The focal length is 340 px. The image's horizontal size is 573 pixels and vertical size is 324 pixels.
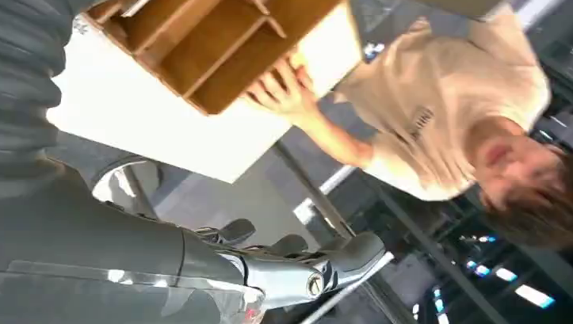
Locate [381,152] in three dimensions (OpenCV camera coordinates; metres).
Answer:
(0.233, -0.024, 0.837)

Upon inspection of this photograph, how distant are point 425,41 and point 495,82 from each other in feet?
0.750

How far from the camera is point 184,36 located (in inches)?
12.88

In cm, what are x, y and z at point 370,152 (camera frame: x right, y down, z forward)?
(20.1, -2.3, 81.6)

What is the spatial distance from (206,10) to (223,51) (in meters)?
0.057

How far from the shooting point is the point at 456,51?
2.910 ft

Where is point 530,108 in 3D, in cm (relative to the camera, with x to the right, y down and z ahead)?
(57.9, -12.8, 79.7)

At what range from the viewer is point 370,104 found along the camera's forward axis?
0.997 meters

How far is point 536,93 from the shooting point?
2.603 ft

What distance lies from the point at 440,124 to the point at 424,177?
0.471 feet

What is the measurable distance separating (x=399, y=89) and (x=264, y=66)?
726mm

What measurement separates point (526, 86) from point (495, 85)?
0.064 meters

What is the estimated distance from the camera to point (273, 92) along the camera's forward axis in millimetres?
528

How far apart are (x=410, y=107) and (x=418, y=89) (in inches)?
2.07

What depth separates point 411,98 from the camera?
3.027 feet

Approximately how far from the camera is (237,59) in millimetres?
324

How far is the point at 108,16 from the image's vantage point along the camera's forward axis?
25.2 centimetres

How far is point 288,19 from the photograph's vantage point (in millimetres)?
316
